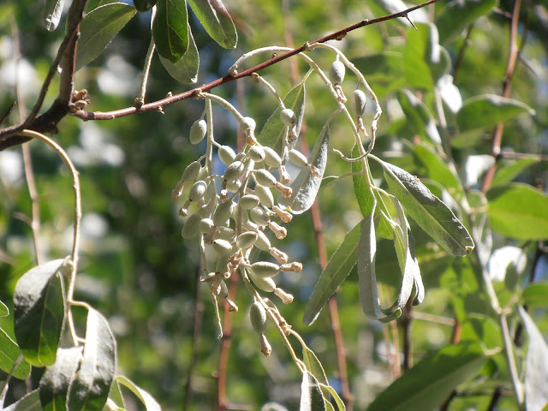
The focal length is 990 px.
In this picture, how far from the camera is the narrow lanceolate leaf at (39, 312)? Answer: 28.6 centimetres
Work out how far the unripe fruit at (258, 318) is from the camera's viewpoint. Answer: 29.6 centimetres
In this picture, how far from the camera is the thin twig at (77, 223)? Answer: 29.2 centimetres
I'd like the distance from the camera to the spot at (44, 288). Answer: 28.8 centimetres
depth from camera for the spot at (110, 30) Answer: 33.6 centimetres
What's the camera depth reading for the spot at (40, 120)? Answer: 30.1 centimetres
If I'm looking through this camera, how far away is the spot at (81, 108)? Answer: 30.0 centimetres
